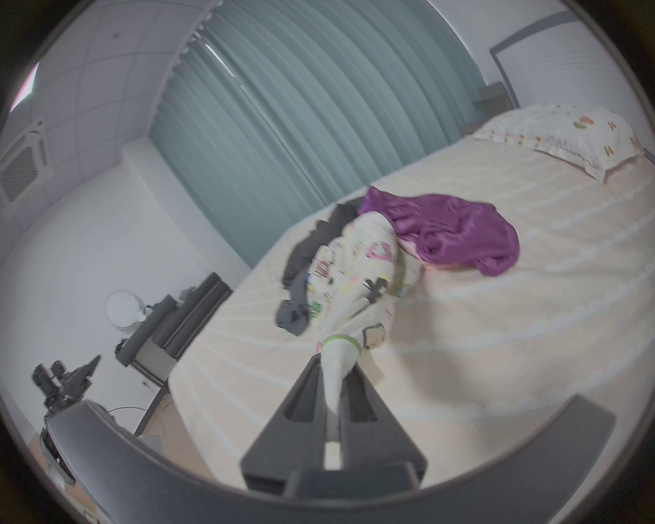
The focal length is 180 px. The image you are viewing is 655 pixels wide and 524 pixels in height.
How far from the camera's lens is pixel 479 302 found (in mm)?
182

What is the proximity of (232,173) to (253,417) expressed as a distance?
2.126 m

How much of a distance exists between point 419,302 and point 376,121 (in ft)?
4.593

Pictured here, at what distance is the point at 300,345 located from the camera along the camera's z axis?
0.328 m

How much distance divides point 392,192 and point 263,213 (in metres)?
1.600

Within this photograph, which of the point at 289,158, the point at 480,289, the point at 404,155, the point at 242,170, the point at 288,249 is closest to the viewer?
the point at 480,289

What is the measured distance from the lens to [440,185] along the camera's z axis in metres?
0.486

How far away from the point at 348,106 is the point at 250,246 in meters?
2.014

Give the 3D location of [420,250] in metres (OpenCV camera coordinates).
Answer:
(0.151, -0.019, 0.264)

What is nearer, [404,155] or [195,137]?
[404,155]

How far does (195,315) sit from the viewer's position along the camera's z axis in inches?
71.38

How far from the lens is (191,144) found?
5.054 ft

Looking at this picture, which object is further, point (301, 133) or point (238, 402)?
point (301, 133)

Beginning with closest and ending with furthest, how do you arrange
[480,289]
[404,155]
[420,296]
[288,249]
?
[480,289], [420,296], [288,249], [404,155]

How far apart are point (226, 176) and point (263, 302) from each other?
6.032ft

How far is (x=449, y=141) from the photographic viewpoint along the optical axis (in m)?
1.015

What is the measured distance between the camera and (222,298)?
2.172m

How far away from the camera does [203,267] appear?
2.222 metres

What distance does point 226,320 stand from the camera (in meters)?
0.705

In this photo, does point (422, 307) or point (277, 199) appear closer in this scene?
point (422, 307)

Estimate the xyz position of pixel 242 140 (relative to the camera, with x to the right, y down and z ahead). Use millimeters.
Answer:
(-822, -1191, 1408)

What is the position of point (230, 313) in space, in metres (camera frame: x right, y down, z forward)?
(-0.457, 0.239, 0.752)

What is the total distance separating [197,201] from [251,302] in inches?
92.32
